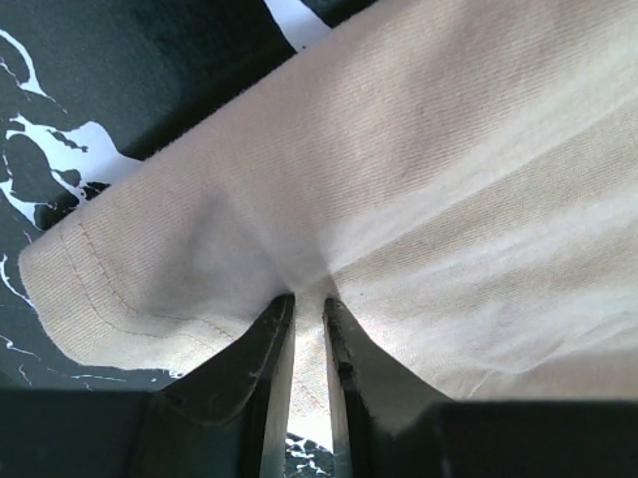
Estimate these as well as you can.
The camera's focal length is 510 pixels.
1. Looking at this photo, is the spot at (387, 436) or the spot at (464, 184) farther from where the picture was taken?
The spot at (464, 184)
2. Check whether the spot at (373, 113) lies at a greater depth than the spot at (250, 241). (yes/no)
No
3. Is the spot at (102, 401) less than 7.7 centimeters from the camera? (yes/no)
Yes
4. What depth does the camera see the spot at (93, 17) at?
About 9.2 centimeters
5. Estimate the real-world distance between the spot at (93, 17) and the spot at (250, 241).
About 5.5 centimeters
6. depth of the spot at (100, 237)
About 11.8 centimeters
